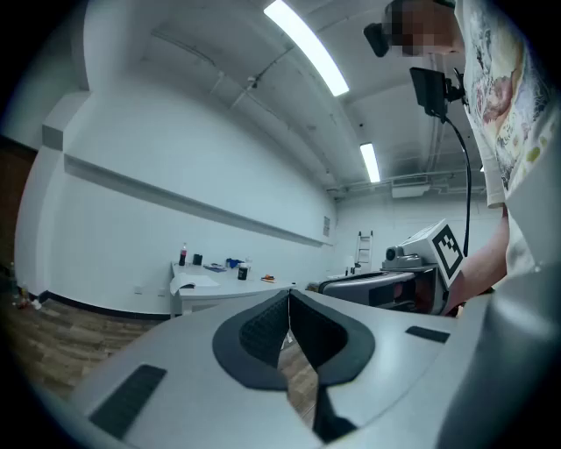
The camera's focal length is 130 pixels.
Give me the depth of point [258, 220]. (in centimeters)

201

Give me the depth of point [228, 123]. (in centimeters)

164

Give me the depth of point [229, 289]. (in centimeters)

85

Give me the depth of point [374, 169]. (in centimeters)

218

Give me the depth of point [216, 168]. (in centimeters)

156

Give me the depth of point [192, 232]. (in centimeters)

145

